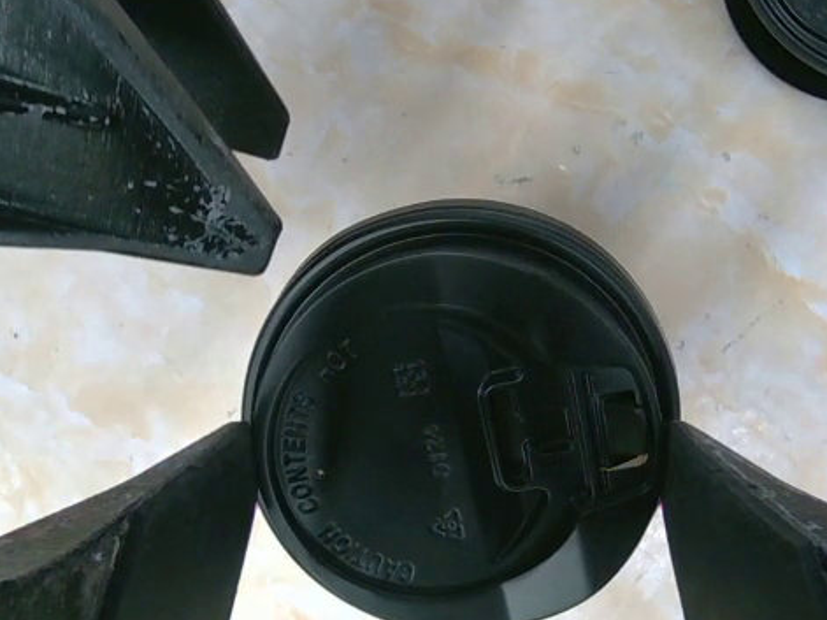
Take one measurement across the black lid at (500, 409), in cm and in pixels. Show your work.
Actual span ≈ 8.1 cm
Edge pixels: (259, 448), (675, 381)
Apparent span = sqrt((675 - 259)^2 + (448 - 381)^2) = 421 px
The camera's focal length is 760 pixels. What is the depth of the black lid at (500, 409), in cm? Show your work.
Distance from the camera = focal length * actual span / apparent span = 760 * 8.1 / 421 = 14.6 cm
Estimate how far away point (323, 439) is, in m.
0.145
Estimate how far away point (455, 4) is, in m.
0.243
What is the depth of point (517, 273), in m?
0.140
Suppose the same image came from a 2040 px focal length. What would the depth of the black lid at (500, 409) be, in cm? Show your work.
Distance from the camera = focal length * actual span / apparent span = 2040 * 8.1 / 421 = 39.2 cm
